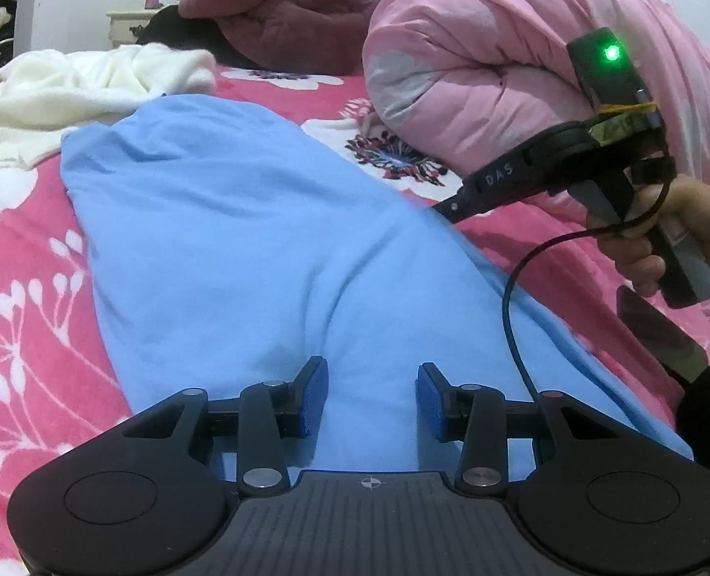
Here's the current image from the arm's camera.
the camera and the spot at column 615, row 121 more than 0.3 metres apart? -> No.
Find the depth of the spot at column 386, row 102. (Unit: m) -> 0.370 metres.
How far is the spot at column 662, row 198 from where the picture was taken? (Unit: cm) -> 14.7 centimetres.
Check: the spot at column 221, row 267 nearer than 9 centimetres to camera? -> No.
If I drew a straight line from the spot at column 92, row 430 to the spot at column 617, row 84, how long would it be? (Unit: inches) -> 11.8 inches.
